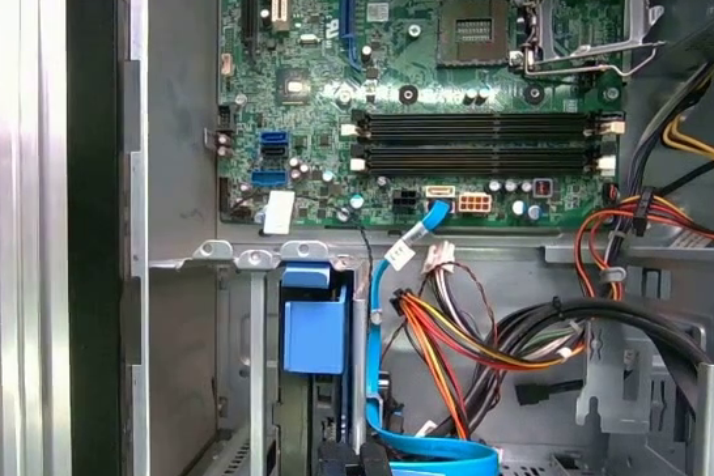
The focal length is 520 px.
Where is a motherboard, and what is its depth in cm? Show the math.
Location: (387, 86)
Endpoints: (219, 88), (623, 88)
Span in pixels = 623 − 219 = 404 px
Physical span ≈ 24.6 cm
Depth = focal length × physical span / span in pixels = 520 × 24.6 / 404 = 31.7 cm
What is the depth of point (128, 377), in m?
0.186
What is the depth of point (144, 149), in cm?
18.3
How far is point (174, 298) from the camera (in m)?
0.274
